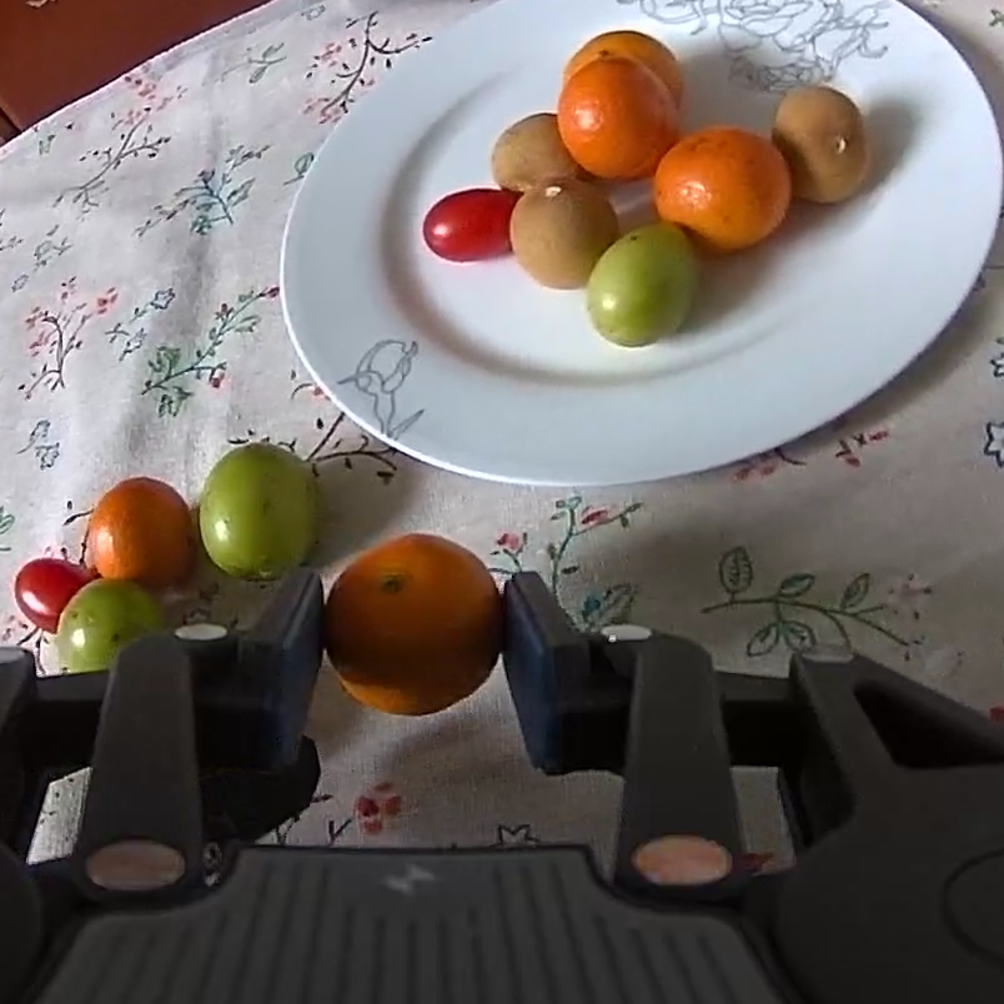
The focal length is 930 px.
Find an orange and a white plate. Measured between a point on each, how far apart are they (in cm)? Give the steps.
Orange: pixel (416, 613), depth: about 13.1 cm
White plate: pixel (478, 371), depth: about 22.8 cm
Offset in the image plane: about 3.9 cm
Depth offset = 22.8 - 13.1 = 9.7 cm
Total distance = sqrt(offset in the image plane^2 + depth offset^2) = sqrt(3.9^2 + 9.7^2) = 10.5 cm
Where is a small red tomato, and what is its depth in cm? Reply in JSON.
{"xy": [471, 224], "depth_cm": 24.7}
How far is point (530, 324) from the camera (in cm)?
23.7
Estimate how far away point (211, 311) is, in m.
0.30
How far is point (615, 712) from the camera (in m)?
0.10
